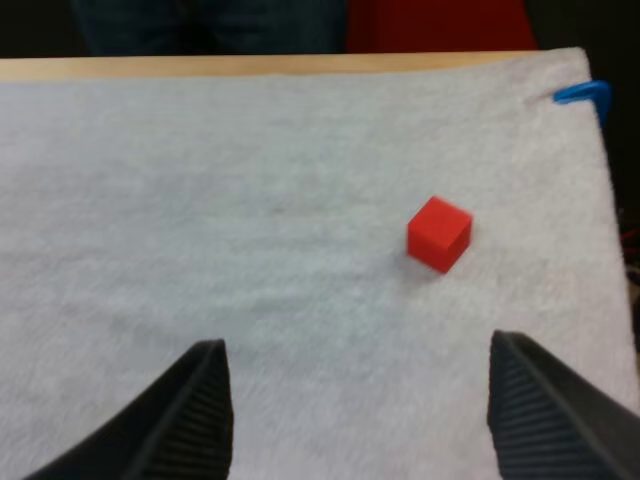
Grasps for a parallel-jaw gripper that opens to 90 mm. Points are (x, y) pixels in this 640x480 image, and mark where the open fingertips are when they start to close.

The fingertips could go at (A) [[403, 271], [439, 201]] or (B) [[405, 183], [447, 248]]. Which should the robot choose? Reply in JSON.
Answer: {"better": "A", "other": "finger_hits_object"}

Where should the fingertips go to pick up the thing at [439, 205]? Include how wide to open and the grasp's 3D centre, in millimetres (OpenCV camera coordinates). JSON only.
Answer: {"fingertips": [[422, 284], [477, 217]], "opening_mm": 85, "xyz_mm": [104, 0, 513]}

